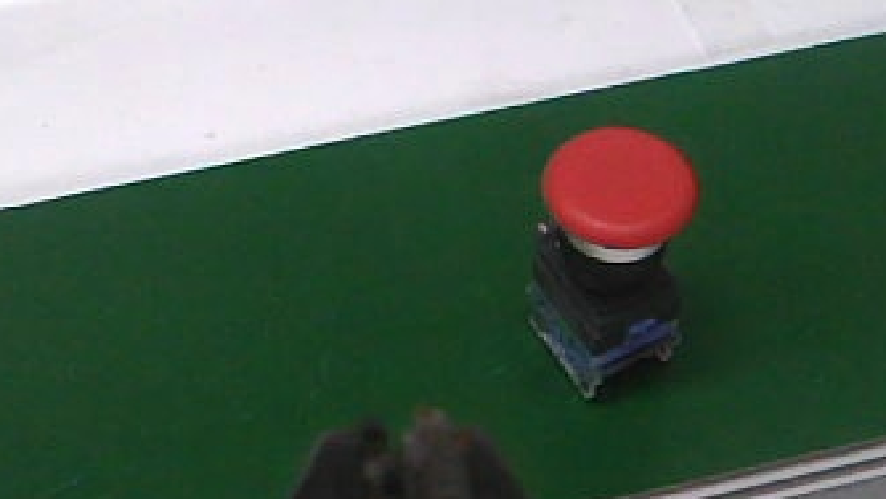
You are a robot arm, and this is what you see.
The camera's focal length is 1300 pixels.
gripper opening for the large red button near (622, 189) (cm): 3.8
